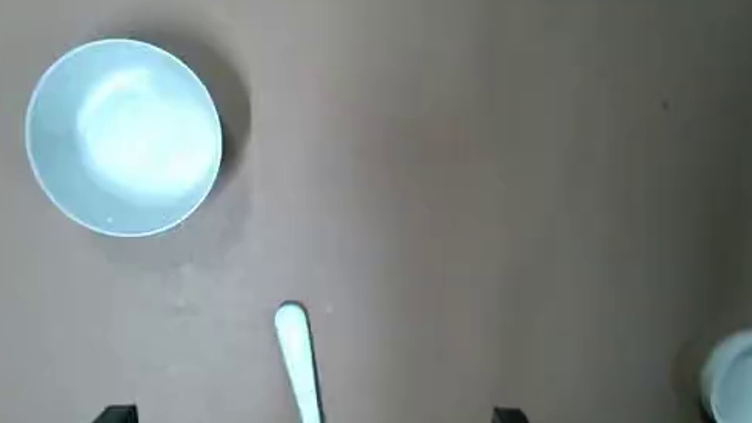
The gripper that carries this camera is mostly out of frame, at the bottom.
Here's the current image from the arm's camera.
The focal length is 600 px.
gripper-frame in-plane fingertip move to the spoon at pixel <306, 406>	left: 2.8 cm, then down: 11.8 cm
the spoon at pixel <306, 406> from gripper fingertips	29.1 cm
